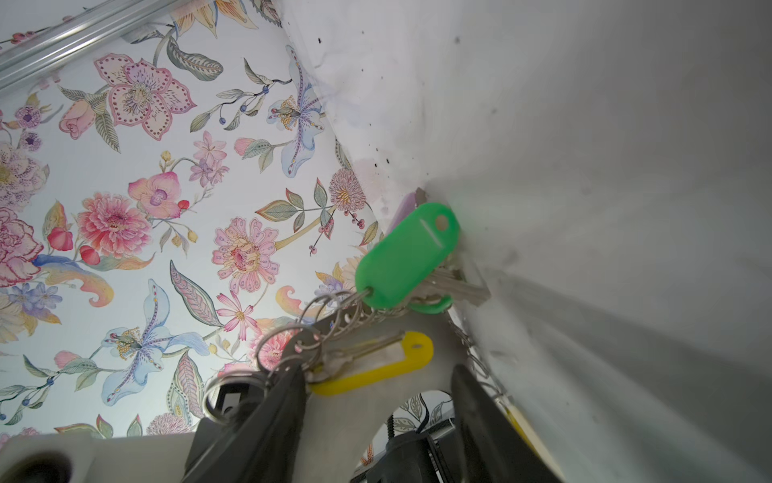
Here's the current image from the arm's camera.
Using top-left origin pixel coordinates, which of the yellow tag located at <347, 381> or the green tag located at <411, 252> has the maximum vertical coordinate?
The yellow tag

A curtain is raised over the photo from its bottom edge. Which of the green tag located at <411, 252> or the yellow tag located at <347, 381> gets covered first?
The yellow tag

